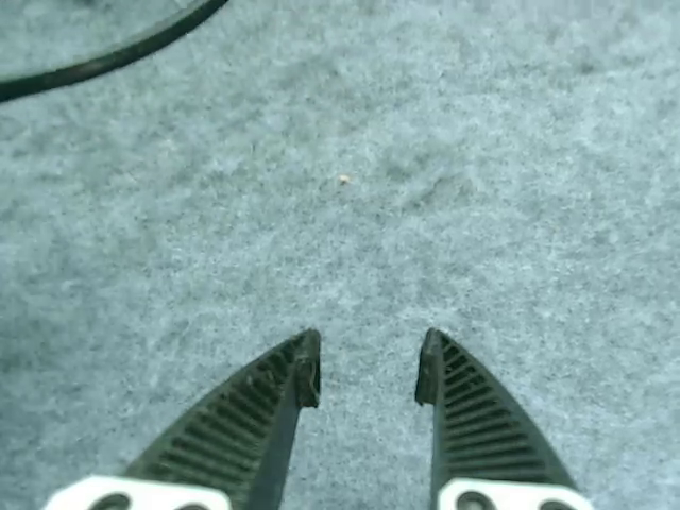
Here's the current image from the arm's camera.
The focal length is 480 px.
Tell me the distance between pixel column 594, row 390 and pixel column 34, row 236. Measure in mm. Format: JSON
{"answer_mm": 190}

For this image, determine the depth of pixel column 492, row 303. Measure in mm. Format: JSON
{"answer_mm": 157}

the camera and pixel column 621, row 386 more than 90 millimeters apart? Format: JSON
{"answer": true}

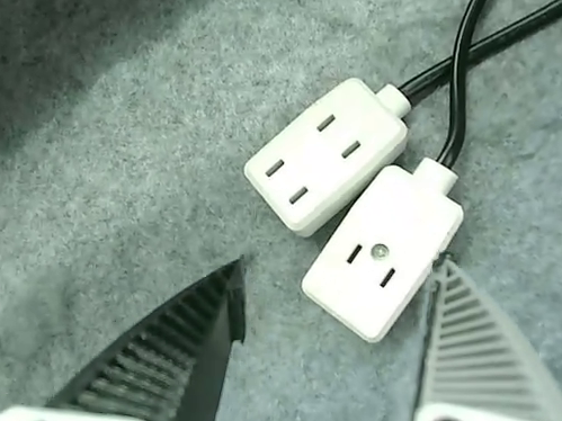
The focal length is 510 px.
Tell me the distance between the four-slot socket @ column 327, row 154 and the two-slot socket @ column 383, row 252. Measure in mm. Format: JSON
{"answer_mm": 35}

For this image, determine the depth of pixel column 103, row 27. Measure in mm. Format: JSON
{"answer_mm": 214}

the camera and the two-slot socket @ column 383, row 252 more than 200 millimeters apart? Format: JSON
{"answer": false}

